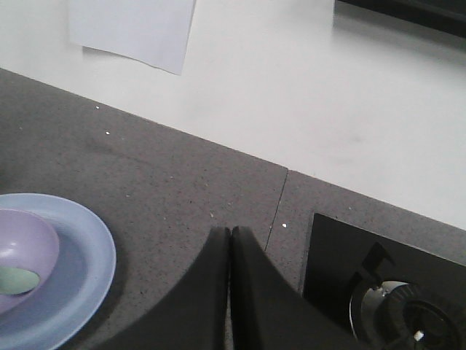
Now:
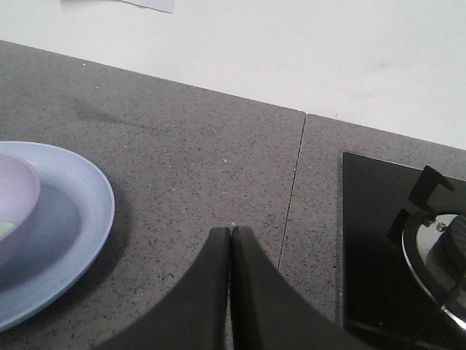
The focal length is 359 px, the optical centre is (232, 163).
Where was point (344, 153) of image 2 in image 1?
[315, 214]
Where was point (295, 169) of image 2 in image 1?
[271, 227]
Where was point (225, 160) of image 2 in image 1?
[212, 215]
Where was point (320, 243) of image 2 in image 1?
hidden
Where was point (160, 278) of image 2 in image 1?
hidden
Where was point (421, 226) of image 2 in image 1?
[369, 289]
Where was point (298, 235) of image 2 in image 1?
hidden
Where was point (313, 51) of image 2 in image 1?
[297, 120]
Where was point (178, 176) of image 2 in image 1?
[170, 229]
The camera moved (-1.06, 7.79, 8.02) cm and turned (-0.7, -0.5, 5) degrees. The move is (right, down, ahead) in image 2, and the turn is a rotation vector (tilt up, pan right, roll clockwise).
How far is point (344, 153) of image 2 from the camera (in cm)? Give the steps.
Match in image 1: (315, 214)
Lens distortion: small
With the camera's turn undone = (315, 214) rotated by (0.7, 0.5, -5) degrees = (322, 202)
Parallax in y = 202 - 153 = 49 px
Pixels from centre = 202 - 163 = 39 px
Depth = (focal length * move down - pixels from centre * move ahead) / parallax = (359 * 7.79 - 39 * 8.02) / 49 = (2796.61 - 312.78) / 49 = 2483.83 / 49 = 50.7 cm
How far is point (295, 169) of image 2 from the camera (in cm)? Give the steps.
Match in image 1: (271, 227)
Lens distortion: small
With the camera's turn undone = (271, 227) rotated by (0.7, 0.5, -5) degrees = (279, 219)
Parallax in y = 219 - 169 = 50 px
Pixels from centre = 219 - 163 = 56 px
Depth = (focal length * move down - pixels from centre * move ahead) / parallax = (359 * 7.79 - 56 * 8.02) / 50 = (2796.61 - 449.12) / 50 = 2347.49 / 50 = 46.9 cm
